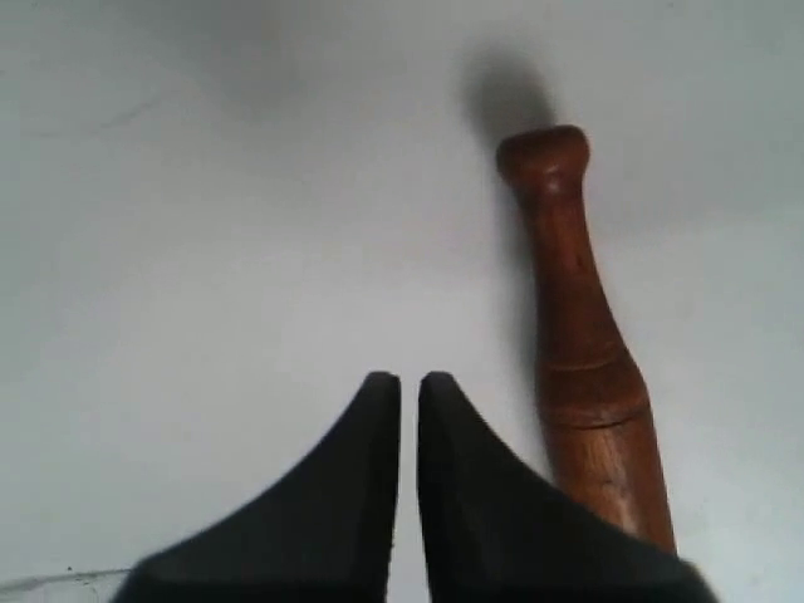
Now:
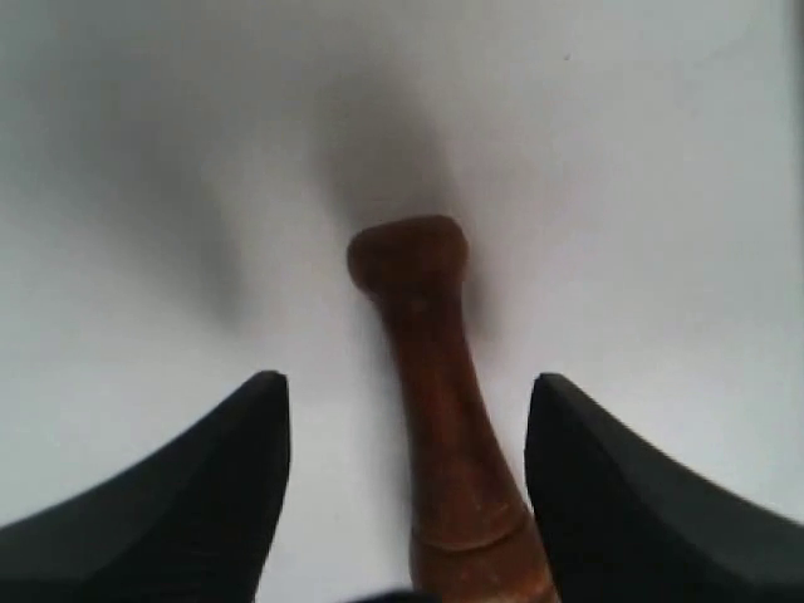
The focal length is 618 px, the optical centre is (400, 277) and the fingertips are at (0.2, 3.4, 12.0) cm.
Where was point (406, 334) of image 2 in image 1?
[539, 210]
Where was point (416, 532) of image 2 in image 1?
[542, 362]
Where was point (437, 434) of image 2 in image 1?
[561, 284]
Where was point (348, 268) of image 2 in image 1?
[497, 164]
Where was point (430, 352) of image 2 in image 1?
[558, 222]
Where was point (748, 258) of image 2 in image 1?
out of view
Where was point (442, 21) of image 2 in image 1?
out of view
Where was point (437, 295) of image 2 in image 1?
[566, 181]
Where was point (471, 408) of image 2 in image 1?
[586, 266]
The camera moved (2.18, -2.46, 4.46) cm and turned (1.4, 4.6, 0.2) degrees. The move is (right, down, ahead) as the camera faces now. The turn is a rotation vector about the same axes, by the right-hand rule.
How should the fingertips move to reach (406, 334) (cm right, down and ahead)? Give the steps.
In image 1: (539, 210)
Lens distortion: small
With the camera's turn undone = (539, 210) rotated by (-1.4, -4.6, -0.2) degrees = (487, 226)
Disparity in y = 226 - 334 = -108 px
Pixels from centre = 226 - 277 = -51 px
Depth = (focal length * move down - pixels from centre * move ahead) / disparity = (618 * (-2.46) - (-51) * 4.46) / (-108) = (-1520.28 - (-227.46)) / (-108) = -1292.82 / (-108) = 12.0 cm
Right of the camera = (x - centre x) * depth / focal length = (406 - 400) * 12.0 / 618 = 0.1 cm
Down from the camera = (y - centre y) * depth / focal length = (334 - 277) * 12.0 / 618 = 1.1 cm
From the fingertips = (right, down, depth) - fingertips = (0.1, 1.1, 12.0) - (0.2, 3.4, 12.0) = (-0.1, -2.3, 0.0) cm
If I closed now, would that point be between the fingertips? no
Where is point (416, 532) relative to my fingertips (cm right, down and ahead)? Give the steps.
In image 1: (542, 362)
Lens distortion: small
With the camera's turn undone = (542, 362) rotated by (-1.4, -4.6, -0.2) degrees = (491, 376)
Disparity in y = 376 - 532 = -156 px
Pixels from centre = 376 - 277 = 99 px
Depth = (focal length * move down - pixels from centre * move ahead) / disparity = (618 * (-2.46) - 99 * 4.46) / (-156) = (-1520.28 - 441.54) / (-156) = -1961.82 / (-156) = 12.6 cm
Right of the camera = (x - centre x) * depth / focal length = (416 - 400) * 12.6 / 618 = 0.3 cm
Down from the camera = (y - centre y) * depth / focal length = (532 - 277) * 12.6 / 618 = 5.2 cm
From the fingertips = (right, down, depth) - fingertips = (0.3, 5.2, 12.6) - (0.2, 3.4, 12.0) = (0.1, 1.8, 0.6) cm
If I closed now, would that point be between the fingertips? no
